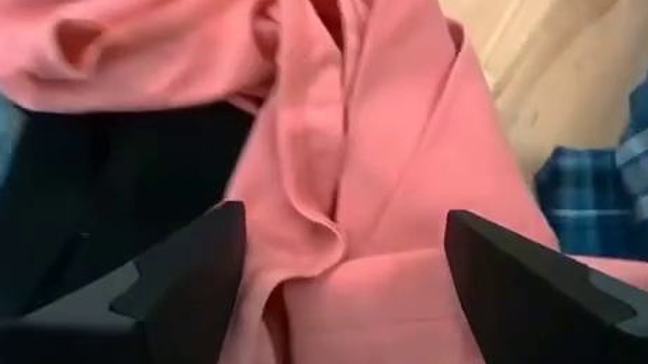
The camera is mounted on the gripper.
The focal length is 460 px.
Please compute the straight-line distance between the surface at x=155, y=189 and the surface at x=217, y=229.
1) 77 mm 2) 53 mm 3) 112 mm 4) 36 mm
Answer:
2)
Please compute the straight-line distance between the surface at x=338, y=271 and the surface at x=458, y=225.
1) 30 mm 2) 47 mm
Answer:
1)
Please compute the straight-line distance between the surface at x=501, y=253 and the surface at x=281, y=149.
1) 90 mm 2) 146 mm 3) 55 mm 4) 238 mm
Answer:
3)
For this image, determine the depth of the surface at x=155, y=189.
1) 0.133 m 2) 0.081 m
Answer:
1)
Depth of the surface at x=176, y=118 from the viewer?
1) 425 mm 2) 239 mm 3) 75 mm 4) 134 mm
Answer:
4)
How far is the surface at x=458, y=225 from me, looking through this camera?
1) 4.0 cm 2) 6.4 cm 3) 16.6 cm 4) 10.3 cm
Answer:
4)
